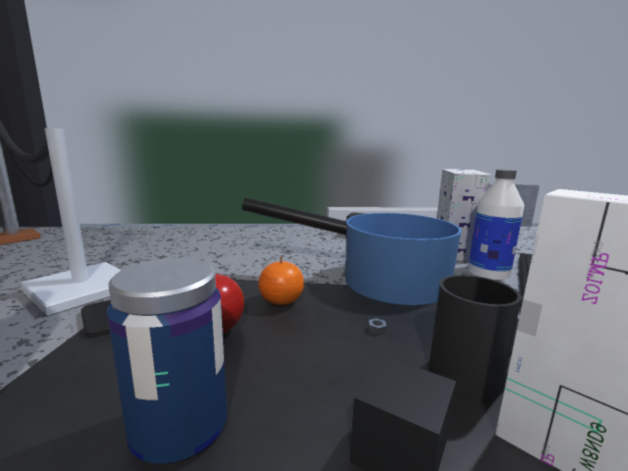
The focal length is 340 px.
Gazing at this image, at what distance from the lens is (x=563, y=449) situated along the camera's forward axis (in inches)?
9.15

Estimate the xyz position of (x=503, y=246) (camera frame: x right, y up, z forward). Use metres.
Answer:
(0.308, -0.018, 0.555)

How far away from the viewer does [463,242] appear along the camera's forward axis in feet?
2.127

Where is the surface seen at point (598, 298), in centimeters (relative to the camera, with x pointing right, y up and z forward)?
(17.0, -3.8, 20.5)

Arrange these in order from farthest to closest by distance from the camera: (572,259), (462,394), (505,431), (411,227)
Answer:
(411,227) > (462,394) > (505,431) > (572,259)

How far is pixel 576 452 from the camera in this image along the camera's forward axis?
0.227 metres

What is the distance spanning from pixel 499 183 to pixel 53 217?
1.201 m

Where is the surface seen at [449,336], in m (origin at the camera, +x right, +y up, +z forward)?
(0.119, -0.088, 0.300)

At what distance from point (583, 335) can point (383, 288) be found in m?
0.273

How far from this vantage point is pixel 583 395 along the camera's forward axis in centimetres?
21.9

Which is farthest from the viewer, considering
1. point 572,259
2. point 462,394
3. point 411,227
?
point 411,227

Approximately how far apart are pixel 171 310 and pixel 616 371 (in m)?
0.269

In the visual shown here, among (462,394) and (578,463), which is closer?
(578,463)

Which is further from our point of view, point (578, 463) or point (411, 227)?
point (411, 227)

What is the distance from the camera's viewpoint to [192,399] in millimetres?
225

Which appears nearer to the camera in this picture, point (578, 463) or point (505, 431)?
point (578, 463)

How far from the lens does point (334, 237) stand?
0.791 m

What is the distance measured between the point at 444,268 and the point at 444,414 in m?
0.286

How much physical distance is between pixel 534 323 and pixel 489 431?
4.02 inches

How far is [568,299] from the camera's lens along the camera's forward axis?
215 millimetres

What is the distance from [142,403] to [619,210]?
0.305 m

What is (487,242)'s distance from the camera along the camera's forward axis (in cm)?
56.4

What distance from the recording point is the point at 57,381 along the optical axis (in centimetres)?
31.2
